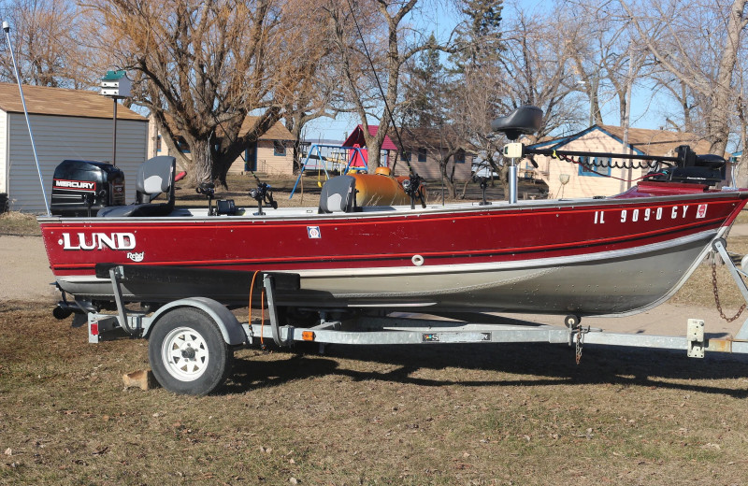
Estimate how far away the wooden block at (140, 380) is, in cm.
638.7
